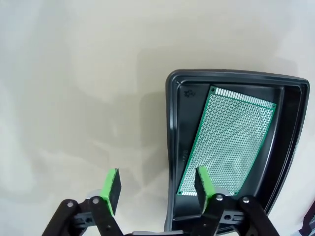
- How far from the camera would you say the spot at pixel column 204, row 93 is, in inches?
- around 5.8 in
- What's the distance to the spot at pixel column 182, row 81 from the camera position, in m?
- around 0.116 m
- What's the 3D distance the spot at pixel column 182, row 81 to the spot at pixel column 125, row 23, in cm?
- around 6.5 cm
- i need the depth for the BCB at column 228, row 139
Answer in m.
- around 0.164 m
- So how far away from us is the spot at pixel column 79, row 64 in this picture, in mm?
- around 132 mm
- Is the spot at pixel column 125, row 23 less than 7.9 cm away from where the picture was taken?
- nope
